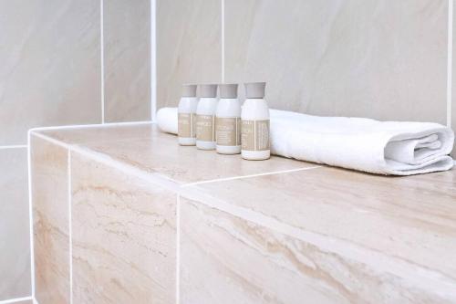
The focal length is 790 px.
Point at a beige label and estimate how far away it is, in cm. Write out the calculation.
Pixel: (254, 135)
Edges: (253, 150), (255, 120)
Apparent span = sqrt((255 - 253)^2 + (150 - 120)^2) = 30 px
Physical span ≈ 3.5 cm
Depth = focal length * physical span / apparent span = 790 * 3.5 / 30 = 92.2 cm
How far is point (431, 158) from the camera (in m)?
0.882
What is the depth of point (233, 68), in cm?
127.3
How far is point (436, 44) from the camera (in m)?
0.931
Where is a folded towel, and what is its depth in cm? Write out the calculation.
Pixel: (355, 143)
Edges: (158, 113), (448, 152)
Apparent span = sqrt((448 - 158)^2 + (152 - 113)^2) = 293 px
Physical span ≈ 33.1 cm
Depth = focal length * physical span / apparent span = 790 * 33.1 / 293 = 89.2 cm
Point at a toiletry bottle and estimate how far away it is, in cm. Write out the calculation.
Pixel: (254, 123)
Edges: (254, 82), (255, 160)
Apparent span = sqrt((255 - 254)^2 + (160 - 82)^2) = 78 px
Physical span ≈ 9.4 cm
Depth = focal length * physical span / apparent span = 790 * 9.4 / 78 = 95.2 cm
